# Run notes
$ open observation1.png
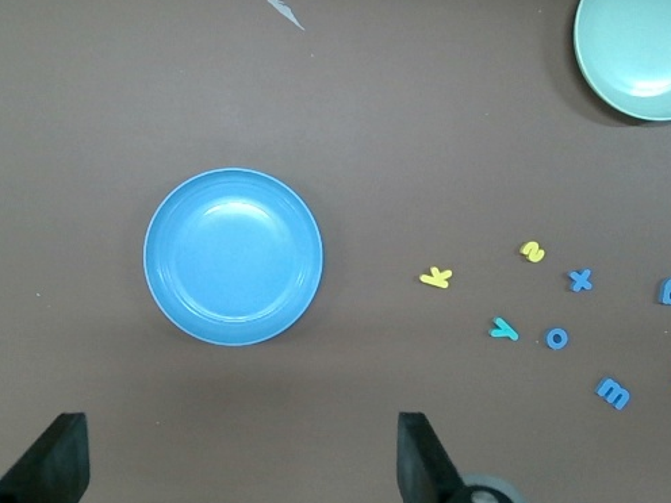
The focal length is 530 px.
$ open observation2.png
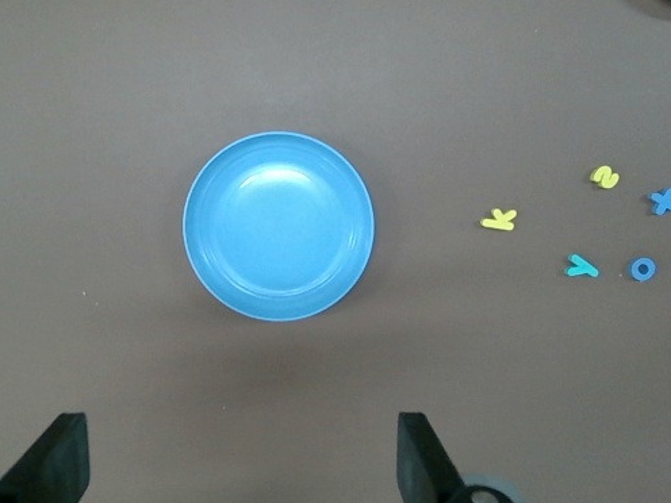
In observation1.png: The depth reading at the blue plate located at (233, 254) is 59.6 cm.
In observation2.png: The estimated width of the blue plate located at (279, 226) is 19.7 cm.
